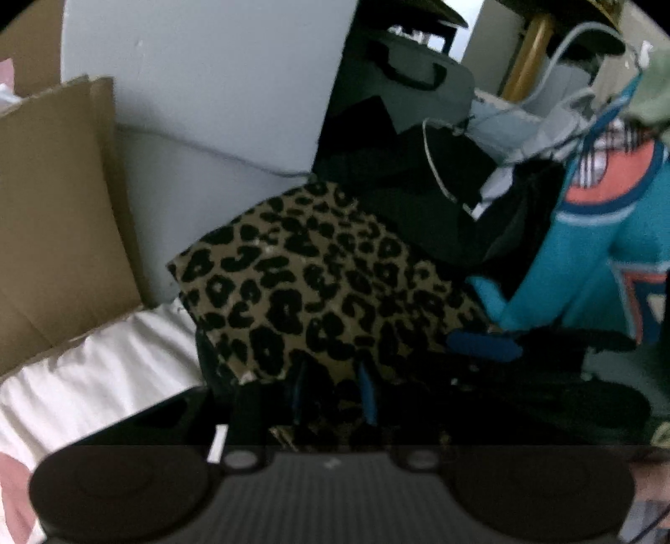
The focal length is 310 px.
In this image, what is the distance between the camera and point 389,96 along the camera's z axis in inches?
17.24

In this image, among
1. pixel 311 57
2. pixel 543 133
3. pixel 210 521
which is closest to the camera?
pixel 210 521

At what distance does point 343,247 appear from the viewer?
231mm

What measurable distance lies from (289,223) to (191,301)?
95mm

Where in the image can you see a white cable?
(431,168)

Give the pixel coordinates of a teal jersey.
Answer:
(586, 260)

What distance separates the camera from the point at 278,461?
0.06 meters

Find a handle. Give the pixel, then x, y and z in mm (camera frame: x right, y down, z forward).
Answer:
[419,85], at (152, -377, 443)

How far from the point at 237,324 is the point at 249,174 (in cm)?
16.7

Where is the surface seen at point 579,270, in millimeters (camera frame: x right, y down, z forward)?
(210, -23, 203)

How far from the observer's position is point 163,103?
0.540 ft

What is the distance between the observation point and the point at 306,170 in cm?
29.9

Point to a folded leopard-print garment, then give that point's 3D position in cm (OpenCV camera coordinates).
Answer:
[318,285], at (-1.0, -0.8, 19.2)

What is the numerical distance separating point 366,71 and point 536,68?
69.3 cm

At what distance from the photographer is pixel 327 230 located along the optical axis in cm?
23.8

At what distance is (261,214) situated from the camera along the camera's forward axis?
0.761 feet

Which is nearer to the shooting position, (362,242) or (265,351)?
(265,351)

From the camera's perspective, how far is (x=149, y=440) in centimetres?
6.1

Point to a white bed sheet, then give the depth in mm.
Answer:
(84, 377), 164 mm

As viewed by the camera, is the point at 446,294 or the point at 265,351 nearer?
the point at 265,351

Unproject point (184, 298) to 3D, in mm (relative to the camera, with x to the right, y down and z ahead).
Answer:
(-98, 1, 186)

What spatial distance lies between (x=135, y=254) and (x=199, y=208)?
69 millimetres

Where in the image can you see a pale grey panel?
(210,84)
